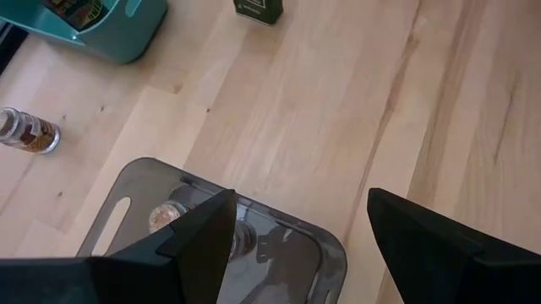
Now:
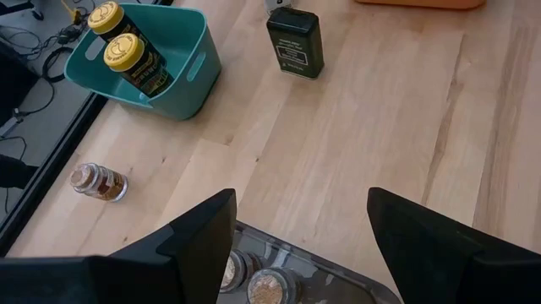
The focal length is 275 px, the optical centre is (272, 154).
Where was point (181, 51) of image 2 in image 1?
out of view
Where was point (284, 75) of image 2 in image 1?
[239, 19]
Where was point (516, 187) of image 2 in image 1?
[453, 143]
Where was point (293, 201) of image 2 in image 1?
[245, 154]
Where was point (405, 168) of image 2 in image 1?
[357, 123]
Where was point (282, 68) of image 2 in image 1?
[238, 11]
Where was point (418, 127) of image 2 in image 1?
[373, 82]
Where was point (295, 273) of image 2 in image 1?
[245, 224]
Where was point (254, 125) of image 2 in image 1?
[205, 73]
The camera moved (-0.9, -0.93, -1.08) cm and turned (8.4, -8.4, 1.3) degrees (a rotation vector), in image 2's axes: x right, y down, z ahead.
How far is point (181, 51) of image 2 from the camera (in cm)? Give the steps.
In image 1: out of view, so can't triangulate
Estimated depth ≈ 44.2 cm
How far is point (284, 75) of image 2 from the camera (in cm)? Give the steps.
In image 1: (239, 19)
Lens distortion: small
Corrected for the turn = (239, 19) rotated by (-8.4, 8.4, -1.3) degrees = (278, 67)
Shift in y = 67 − 75 = -8 px, too small to triangulate
Estimated depth ≈ 38.6 cm
